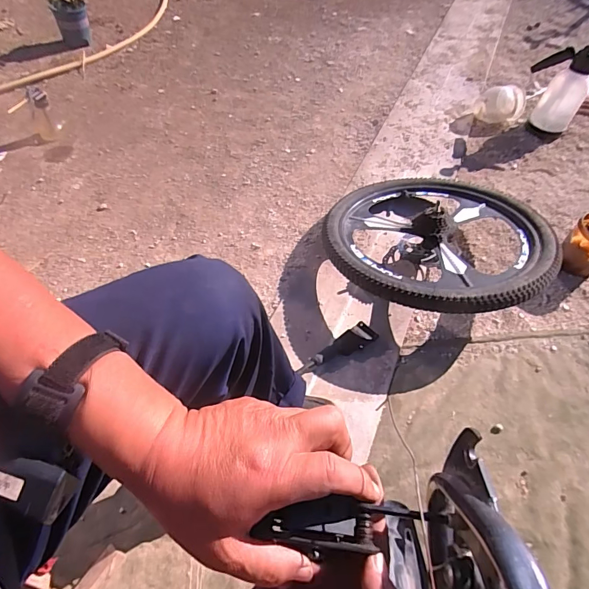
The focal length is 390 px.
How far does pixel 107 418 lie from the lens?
24.5cm

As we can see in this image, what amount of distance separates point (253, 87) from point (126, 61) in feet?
1.943

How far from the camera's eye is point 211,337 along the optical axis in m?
0.344

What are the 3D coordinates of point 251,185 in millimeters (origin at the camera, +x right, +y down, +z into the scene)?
(-132, -335, 1183)

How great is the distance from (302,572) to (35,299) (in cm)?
25.2

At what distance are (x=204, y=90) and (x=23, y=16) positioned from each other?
1.070 meters

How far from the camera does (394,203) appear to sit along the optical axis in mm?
1105

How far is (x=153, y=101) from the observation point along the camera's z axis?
4.626ft

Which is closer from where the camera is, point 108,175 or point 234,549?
point 234,549

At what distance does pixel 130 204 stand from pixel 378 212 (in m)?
0.714

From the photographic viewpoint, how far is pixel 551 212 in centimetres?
114.5

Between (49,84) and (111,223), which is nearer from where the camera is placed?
(111,223)

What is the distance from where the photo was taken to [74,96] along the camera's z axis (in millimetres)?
1413

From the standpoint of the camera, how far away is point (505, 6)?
1687 millimetres

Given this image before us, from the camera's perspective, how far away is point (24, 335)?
249mm

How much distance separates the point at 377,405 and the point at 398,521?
226 millimetres

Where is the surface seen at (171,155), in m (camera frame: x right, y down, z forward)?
(-0.402, -0.453, 1.243)

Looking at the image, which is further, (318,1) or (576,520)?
(318,1)

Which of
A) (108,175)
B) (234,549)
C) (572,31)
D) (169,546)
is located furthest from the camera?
(572,31)

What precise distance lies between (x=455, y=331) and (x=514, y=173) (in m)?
0.609

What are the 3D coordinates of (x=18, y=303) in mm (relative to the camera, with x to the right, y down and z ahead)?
(-187, 6, 257)

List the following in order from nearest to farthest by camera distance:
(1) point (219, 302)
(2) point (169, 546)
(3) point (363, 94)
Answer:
(1) point (219, 302), (2) point (169, 546), (3) point (363, 94)

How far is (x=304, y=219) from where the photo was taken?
1.108 metres
